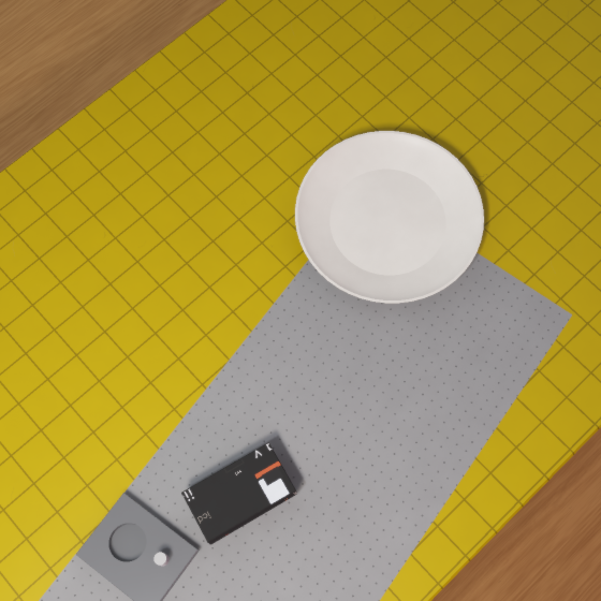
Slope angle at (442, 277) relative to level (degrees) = 30
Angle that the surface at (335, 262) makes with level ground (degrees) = 24
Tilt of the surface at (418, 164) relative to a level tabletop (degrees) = 24
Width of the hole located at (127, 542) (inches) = 1.2
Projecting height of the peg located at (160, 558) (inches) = 0.6
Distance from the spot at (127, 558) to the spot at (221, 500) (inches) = 3.7
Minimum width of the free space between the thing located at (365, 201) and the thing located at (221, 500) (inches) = 5.9
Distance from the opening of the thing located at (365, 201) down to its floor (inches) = 0.6
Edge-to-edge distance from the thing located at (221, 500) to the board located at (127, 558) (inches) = 0.4
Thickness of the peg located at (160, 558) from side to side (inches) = 0.4
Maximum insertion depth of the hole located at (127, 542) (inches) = 0.3
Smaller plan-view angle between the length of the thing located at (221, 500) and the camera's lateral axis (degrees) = 30
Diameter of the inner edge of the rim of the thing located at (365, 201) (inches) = 6.6
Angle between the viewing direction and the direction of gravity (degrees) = 19
